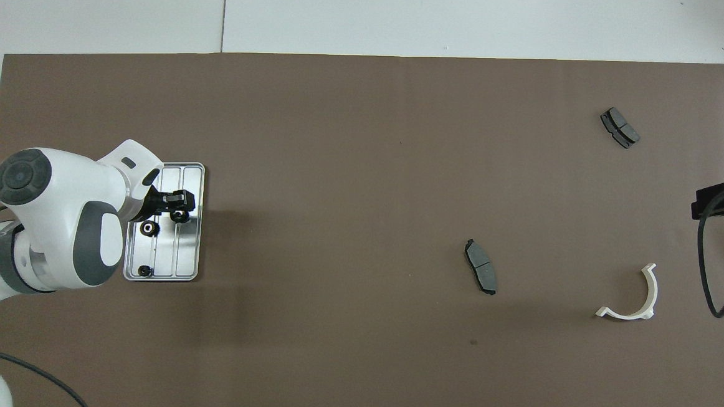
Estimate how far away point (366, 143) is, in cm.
89.8
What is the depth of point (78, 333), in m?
0.842
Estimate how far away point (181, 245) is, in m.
0.859
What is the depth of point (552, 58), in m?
0.936
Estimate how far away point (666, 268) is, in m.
0.869
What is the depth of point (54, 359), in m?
0.827
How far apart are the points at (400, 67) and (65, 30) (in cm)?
74.6
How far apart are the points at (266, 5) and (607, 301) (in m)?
0.962
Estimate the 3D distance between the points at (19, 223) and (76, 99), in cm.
55.2
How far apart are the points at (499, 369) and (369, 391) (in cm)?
26.1
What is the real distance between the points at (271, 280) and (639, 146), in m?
0.813
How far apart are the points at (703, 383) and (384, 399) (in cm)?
63.2
